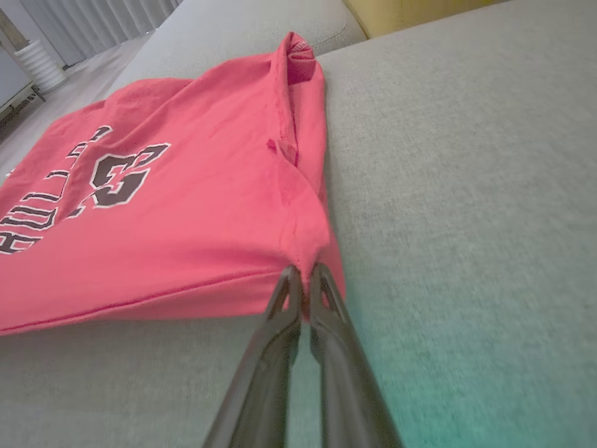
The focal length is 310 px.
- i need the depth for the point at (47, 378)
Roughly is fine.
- around 16 cm
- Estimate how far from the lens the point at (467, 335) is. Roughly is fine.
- around 12 cm
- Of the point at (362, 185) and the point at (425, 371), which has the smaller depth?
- the point at (425, 371)
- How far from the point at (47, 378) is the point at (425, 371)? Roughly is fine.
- around 20 cm
